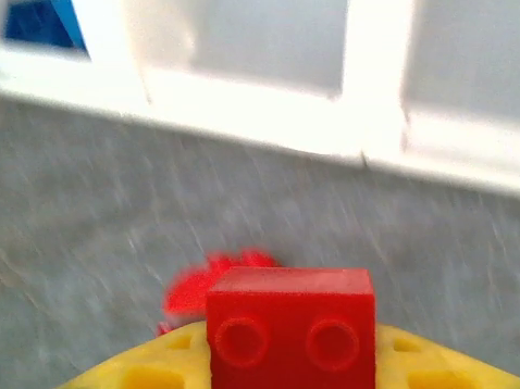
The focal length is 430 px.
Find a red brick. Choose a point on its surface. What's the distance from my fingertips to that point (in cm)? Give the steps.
Where the fingertips would meet: at (300, 347), depth ≈ 9.3 cm
Red brick: at (289, 350), depth ≈ 7.5 cm
Ahead = object depth - fingertip depth = 7.5 - 9.3 = -1.8 cm
Right of the fingertips ≈ -0.2 cm
Down from the fingertips ≈ -0.6 cm
Distance = √(ahead² + right² + down²) = √((-1.8)² + (-0.2)² + (-0.6)²) = 1.9 cm
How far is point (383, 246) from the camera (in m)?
0.20
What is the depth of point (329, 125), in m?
0.18
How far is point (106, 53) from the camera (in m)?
0.19
